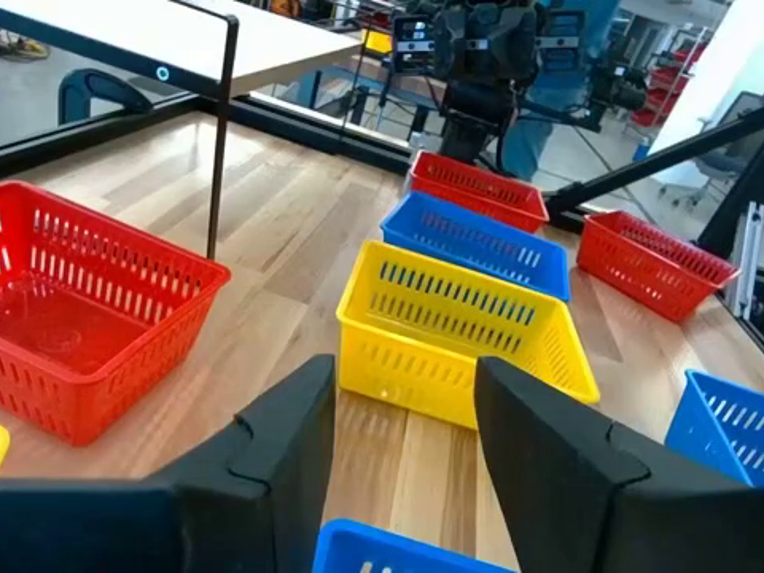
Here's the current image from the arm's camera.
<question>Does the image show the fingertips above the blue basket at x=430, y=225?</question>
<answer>No.</answer>
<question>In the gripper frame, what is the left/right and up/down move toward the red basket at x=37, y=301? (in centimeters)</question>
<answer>20.9 cm left, 5.5 cm down.</answer>
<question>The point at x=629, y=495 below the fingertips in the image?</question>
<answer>Yes.</answer>
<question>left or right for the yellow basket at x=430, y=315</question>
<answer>Right.</answer>
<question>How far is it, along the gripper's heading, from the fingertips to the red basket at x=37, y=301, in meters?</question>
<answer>0.189 m.</answer>
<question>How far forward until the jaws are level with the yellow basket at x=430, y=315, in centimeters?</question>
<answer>26.5 cm.</answer>
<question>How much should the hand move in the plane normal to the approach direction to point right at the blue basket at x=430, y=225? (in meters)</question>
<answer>0.048 m right, 0.054 m down.</answer>
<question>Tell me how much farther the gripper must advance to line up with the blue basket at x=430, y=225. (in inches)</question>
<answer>15.4 in.</answer>
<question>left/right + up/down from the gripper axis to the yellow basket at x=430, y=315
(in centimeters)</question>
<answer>3.6 cm right, 9.6 cm down.</answer>
